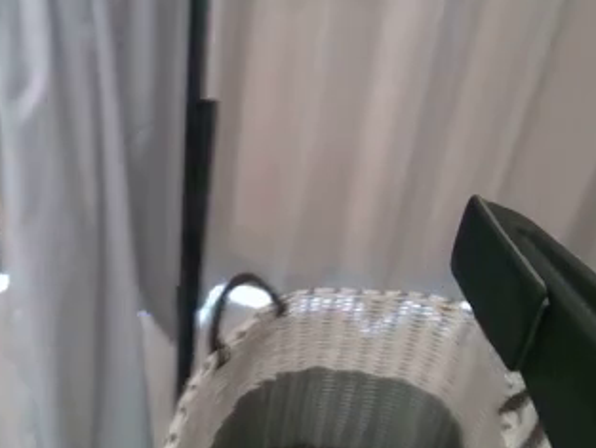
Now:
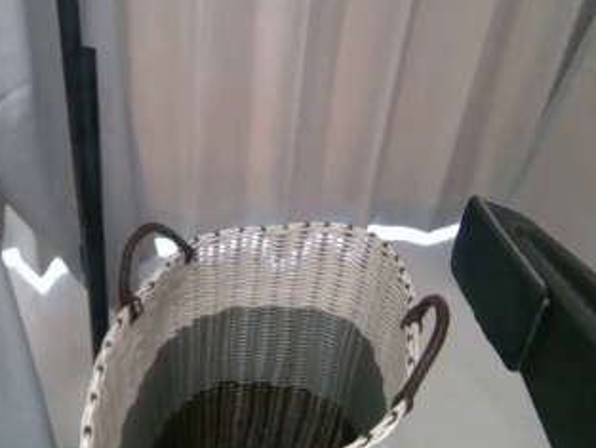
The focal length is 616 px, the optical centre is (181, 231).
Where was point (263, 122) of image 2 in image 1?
[367, 184]
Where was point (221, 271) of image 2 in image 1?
[311, 330]
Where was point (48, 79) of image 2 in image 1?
[169, 125]
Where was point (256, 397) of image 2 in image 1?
out of view
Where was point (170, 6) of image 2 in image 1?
[287, 63]
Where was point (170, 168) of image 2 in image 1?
[267, 220]
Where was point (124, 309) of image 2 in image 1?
[213, 355]
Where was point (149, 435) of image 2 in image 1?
out of view
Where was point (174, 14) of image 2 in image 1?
[289, 71]
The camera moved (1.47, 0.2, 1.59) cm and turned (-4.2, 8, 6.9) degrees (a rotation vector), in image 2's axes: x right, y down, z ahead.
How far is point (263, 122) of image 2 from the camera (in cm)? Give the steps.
Same point in image 1: (367, 184)
Lens distortion: small
With the camera's turn undone = (367, 184) rotated by (4.2, -8, -6.9) degrees = (268, 124)
Disparity in x = 268 − 263 = 5 px, too small to triangulate
Depth by eye ≈ 140.8 cm
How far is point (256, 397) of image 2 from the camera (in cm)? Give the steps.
Same point in image 1: out of view, so can't triangulate
Depth by eye ≈ 103.4 cm
